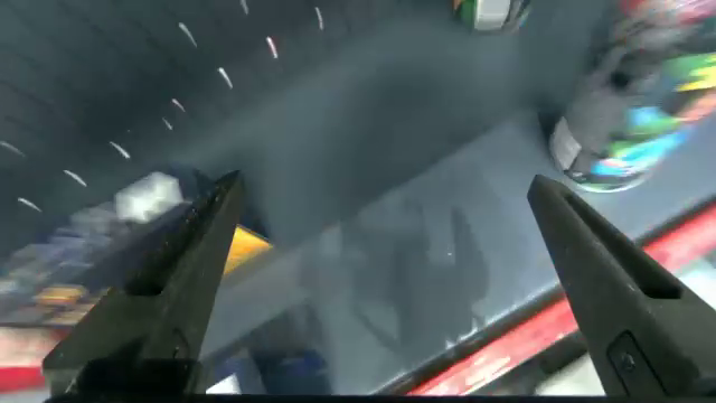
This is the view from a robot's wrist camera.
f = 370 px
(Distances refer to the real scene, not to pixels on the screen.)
Prompt: Please give distance of the spot at (33, 62) from the spot at (500, 72).
Response: Around 307 millimetres.

Prompt: Which has more distance from the camera: the spot at (35, 108) or the spot at (539, 30)?
Response: The spot at (539, 30).

Prompt: From the camera, how far is the spot at (332, 75)?
Response: Around 309 millimetres.

Prompt: what's the real distance the spot at (35, 108) to the spot at (102, 47)
Response: Around 57 millimetres.

Prompt: Depth reading at the spot at (102, 47)?
Response: Around 217 millimetres.

Prompt: Which one's nearer, the spot at (166, 116) or the spot at (33, 62)?
Response: The spot at (33, 62).

Prompt: What's the distance to the spot at (500, 72) from the camera position?
Response: Around 286 millimetres.

